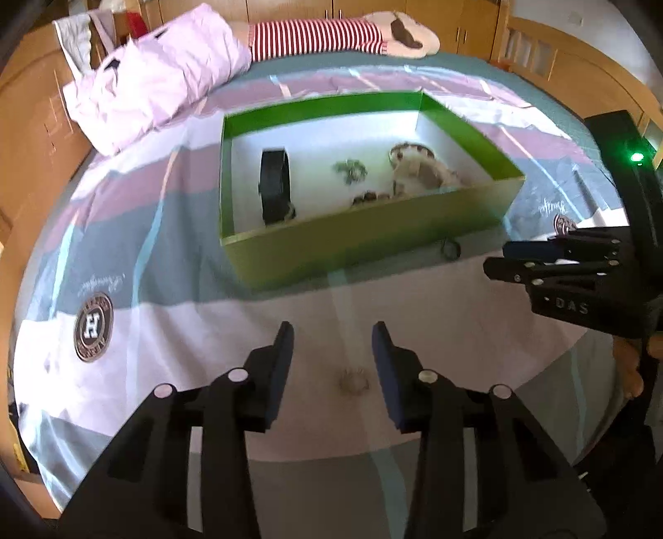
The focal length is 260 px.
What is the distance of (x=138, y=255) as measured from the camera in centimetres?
23.0

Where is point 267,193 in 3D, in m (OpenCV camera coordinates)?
(-0.055, -0.061, 0.211)

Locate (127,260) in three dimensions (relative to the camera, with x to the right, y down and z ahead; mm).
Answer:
(-238, -4, 227)

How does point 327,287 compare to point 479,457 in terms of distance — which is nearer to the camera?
point 479,457

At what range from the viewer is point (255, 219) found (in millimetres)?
250

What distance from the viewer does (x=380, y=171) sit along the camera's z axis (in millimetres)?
291

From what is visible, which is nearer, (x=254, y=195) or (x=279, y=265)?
(x=279, y=265)

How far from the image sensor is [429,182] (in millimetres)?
262

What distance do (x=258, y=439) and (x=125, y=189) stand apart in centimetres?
40.7

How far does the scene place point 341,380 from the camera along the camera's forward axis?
16.9 cm

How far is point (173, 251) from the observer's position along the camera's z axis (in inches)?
9.02

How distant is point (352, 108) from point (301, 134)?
7.8 centimetres

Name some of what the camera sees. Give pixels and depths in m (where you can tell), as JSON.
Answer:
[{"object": "dark ring", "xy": [451, 248]}, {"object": "pink duvet", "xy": [157, 74]}, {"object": "green box", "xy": [373, 243], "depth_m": 0.198}, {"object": "black watch", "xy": [273, 186], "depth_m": 0.209}, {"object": "striped plush toy", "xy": [331, 30]}, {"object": "small pale ring", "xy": [354, 381]}]

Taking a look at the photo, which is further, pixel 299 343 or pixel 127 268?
pixel 127 268

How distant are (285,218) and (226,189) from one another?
0.224 feet

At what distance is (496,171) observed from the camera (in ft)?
0.738

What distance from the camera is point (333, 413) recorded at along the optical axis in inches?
6.14

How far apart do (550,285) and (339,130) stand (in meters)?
0.308
